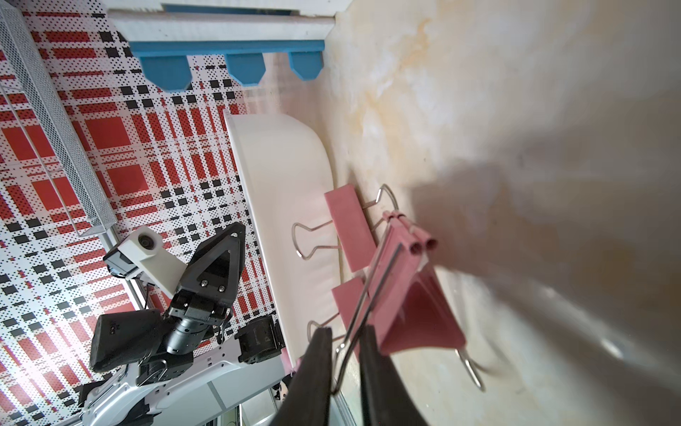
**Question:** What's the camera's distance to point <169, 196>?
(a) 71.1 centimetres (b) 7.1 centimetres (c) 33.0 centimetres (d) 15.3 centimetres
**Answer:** a

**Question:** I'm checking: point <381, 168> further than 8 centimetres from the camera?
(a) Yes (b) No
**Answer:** a

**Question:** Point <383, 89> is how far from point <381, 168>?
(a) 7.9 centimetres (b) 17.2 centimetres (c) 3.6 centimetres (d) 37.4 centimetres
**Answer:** c

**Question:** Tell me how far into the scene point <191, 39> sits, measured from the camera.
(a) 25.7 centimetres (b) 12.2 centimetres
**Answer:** b

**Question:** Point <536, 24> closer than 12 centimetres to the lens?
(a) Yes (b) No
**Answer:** a

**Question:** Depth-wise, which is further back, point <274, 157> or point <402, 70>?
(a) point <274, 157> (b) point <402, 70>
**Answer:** a

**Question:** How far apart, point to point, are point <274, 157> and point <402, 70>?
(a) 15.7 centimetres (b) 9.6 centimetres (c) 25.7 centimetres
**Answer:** b

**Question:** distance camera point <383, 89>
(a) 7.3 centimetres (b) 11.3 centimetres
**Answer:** b

